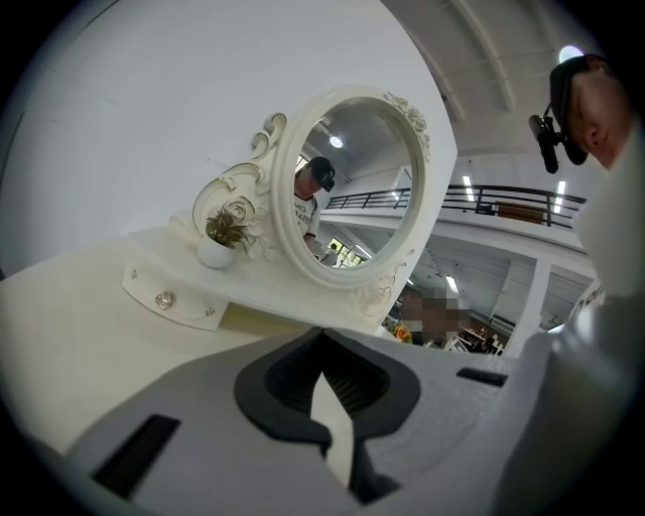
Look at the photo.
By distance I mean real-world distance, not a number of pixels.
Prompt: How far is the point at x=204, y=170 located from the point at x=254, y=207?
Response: 14.2 centimetres.

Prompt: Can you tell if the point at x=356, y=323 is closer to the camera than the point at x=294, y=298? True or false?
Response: False.

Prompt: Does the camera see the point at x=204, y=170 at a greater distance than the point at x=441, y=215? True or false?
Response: False.

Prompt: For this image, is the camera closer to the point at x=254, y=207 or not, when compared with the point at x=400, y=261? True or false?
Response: True.

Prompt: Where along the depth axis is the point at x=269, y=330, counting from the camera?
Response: 31.2 centimetres.

